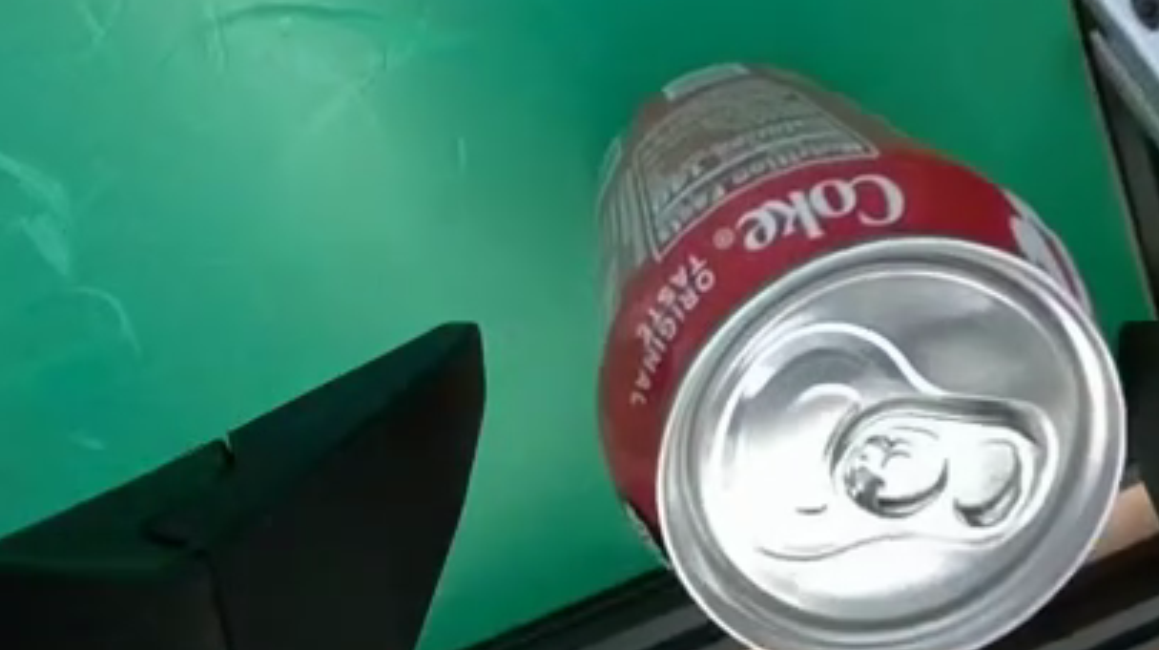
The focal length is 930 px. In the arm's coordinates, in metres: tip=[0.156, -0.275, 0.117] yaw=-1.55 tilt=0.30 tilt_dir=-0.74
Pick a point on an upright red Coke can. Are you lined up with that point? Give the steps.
Upright red Coke can: pixel (851, 428)
Going straight down, the gripper lands at: (802, 368)
Error right in the image ≈ -0.002 m
Error up in the image ≈ 0.001 m
Image right, in the arm's axes = (cos(yaw), sin(yaw)) = (cos(-1.55), sin(-1.55)) = (0.021, -1.000)
Image up, in the arm's axes = (-sin(yaw), cos(yaw)) = (1.000, 0.021)
Move = error right * image right + error up * image up = -0.002 * (0.021, -1.000) + 0.001 * (1.000, 0.021) = (0.001, 0.002) m
Target = tip + move = (0.156, -0.275) + (0.001, 0.002) = (0.157, -0.273) m
Distance to move = sqrt(0.001^2 + 0.002^2) = 0.002 m
Lined up (within 0.02 m)? 0.002 < 0.02, so yes
